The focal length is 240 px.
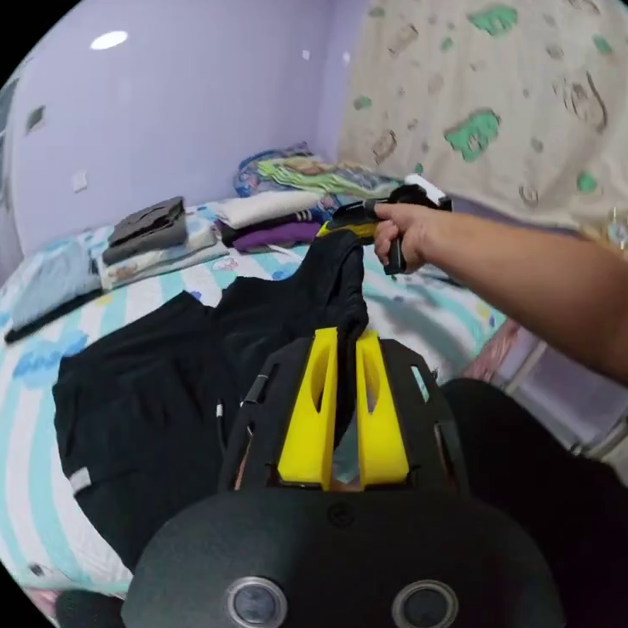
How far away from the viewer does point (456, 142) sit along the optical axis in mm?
878

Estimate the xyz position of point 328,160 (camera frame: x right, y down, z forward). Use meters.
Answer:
(0.083, -1.265, 1.763)

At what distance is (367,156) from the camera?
1.421 metres

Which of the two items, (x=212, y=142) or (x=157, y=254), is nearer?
(x=157, y=254)

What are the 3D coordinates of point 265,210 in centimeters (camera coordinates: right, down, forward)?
(-19.4, -39.6, 88.1)

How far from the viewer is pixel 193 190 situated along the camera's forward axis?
1658mm

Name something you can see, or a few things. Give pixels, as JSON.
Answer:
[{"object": "black shorts", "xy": [158, 391]}, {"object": "bed", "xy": [14, 425]}]

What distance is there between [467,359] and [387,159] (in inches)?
52.70

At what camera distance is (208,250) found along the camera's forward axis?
2.663 ft

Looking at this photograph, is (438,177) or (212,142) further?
(212,142)

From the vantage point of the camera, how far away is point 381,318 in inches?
22.46

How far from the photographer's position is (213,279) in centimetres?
71.2

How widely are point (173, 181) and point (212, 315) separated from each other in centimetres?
170.2

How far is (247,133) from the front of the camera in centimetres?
161.7

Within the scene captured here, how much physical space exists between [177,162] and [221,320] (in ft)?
5.758

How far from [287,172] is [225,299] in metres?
1.255

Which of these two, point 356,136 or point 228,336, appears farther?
point 356,136

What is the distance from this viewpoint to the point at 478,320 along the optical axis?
59.9 cm
